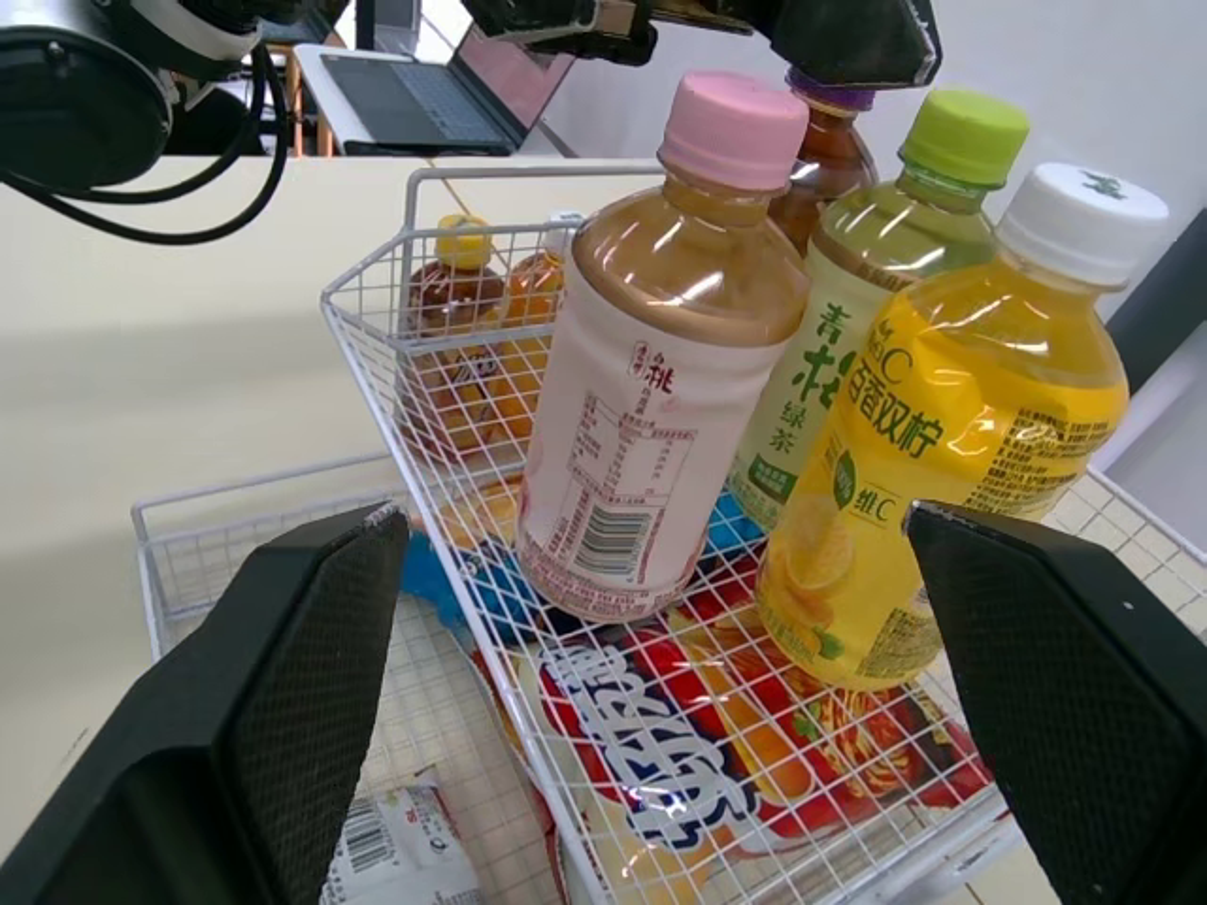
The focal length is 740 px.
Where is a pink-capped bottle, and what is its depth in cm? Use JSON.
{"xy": [685, 283], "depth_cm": 17.5}
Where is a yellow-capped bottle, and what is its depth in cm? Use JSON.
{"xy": [977, 400], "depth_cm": 17.0}
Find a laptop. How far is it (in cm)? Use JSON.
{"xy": [476, 104], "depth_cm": 112.3}
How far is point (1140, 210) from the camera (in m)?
0.149
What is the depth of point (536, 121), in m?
1.071
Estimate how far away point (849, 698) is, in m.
0.252
